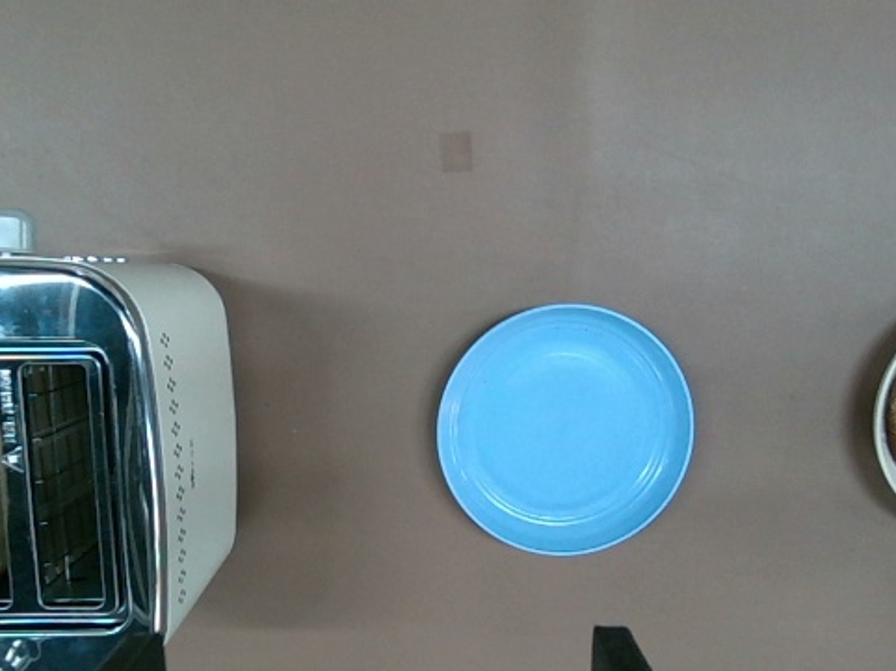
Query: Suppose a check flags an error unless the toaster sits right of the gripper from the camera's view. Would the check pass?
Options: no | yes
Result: no
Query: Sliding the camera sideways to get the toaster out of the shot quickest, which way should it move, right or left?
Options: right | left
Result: right
